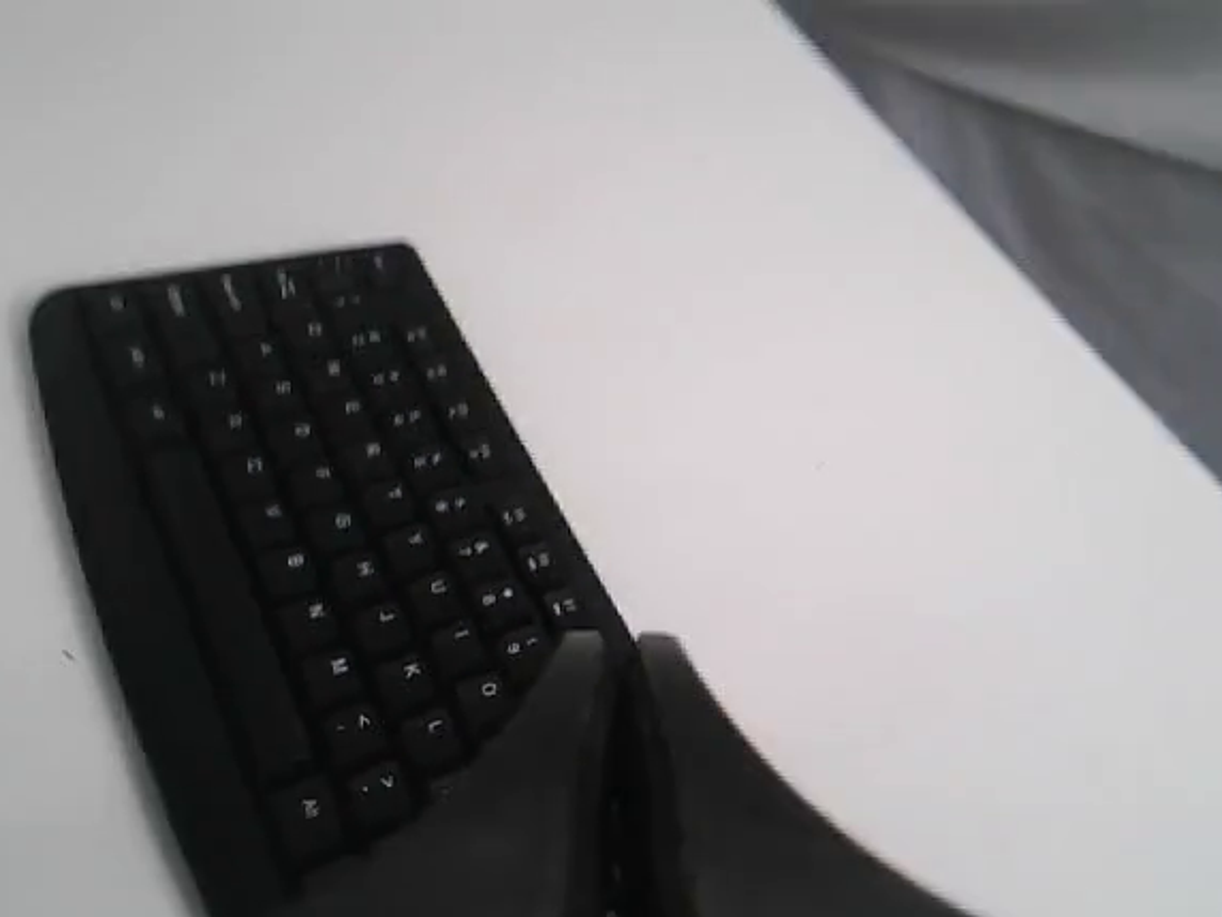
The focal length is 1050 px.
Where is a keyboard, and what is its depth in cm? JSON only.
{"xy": [338, 571], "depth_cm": 33.0}
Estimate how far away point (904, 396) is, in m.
0.501
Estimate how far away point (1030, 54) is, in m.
0.992
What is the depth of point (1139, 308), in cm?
100.4
